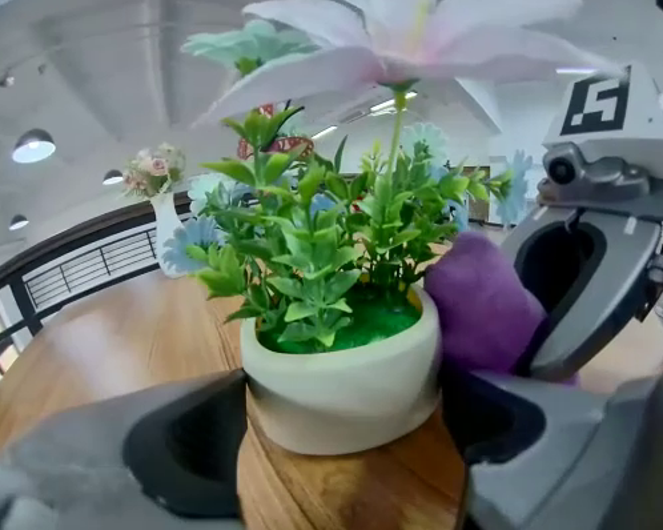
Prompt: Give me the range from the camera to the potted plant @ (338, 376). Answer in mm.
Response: 62

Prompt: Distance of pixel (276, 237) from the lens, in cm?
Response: 7.1

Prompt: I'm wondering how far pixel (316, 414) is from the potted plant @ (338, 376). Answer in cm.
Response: 2.1

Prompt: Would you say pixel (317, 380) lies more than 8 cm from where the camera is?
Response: nope

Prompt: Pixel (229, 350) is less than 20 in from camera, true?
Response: yep

